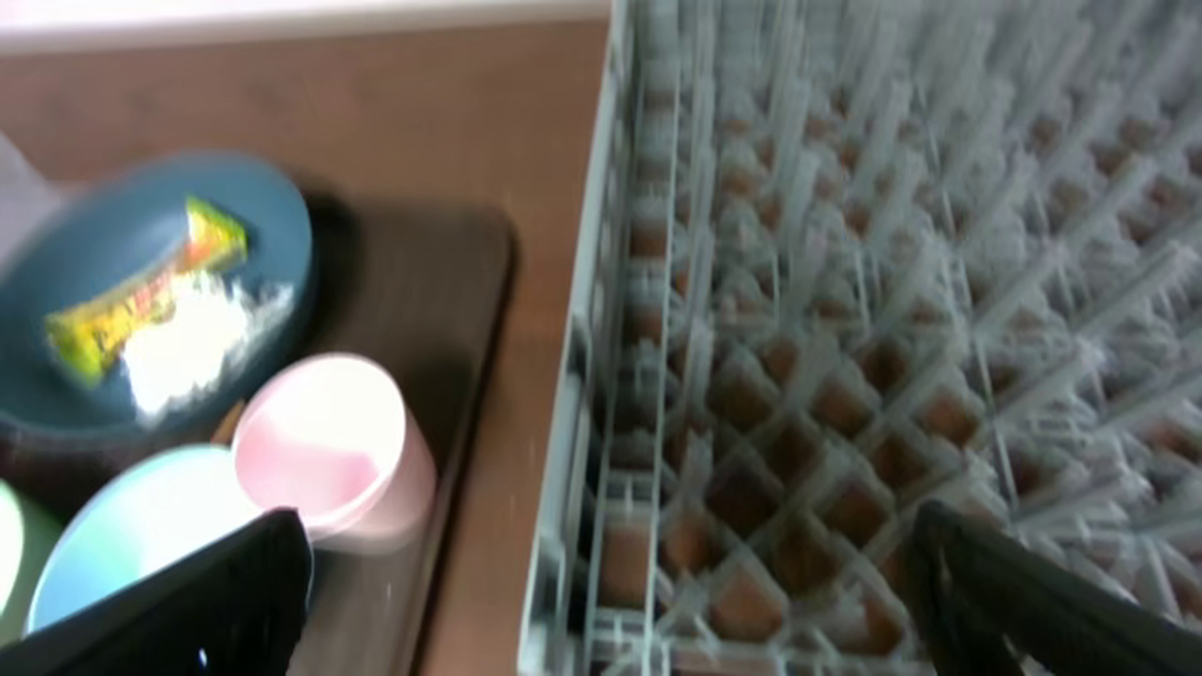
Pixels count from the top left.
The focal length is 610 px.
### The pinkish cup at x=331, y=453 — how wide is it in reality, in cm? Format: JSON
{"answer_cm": 7.5}

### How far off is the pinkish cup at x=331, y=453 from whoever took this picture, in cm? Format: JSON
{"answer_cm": 29.8}

